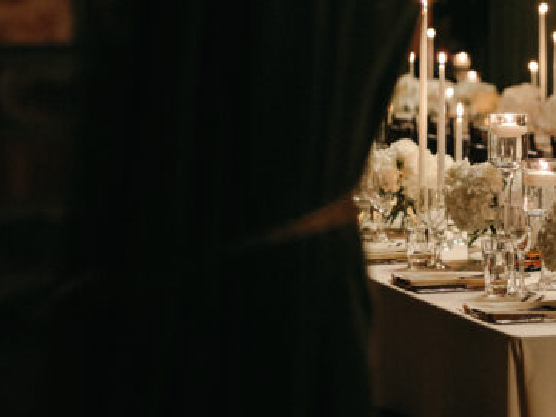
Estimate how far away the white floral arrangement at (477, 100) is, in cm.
901.6
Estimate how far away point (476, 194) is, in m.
4.387
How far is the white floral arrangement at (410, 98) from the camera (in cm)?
851.2
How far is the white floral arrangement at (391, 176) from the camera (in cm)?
497.3
